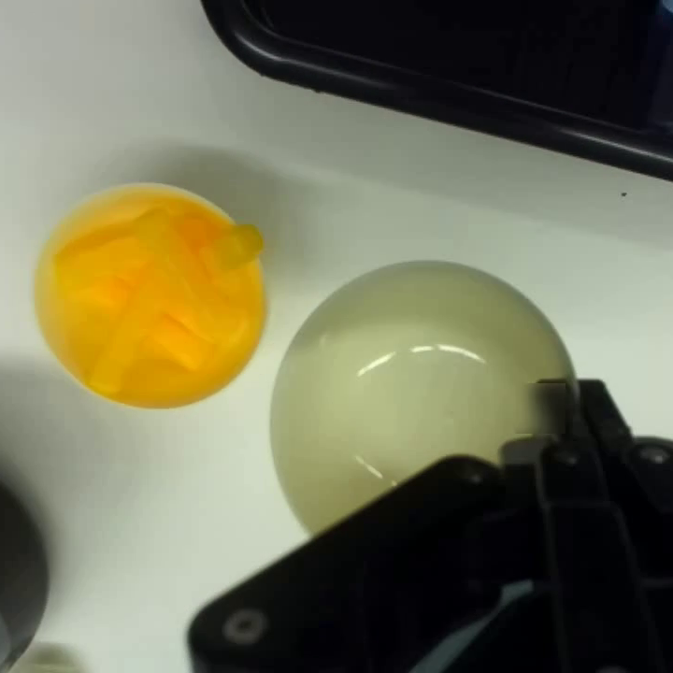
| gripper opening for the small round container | 80 millimetres |
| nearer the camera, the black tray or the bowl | the bowl |
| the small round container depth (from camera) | 248 millimetres |
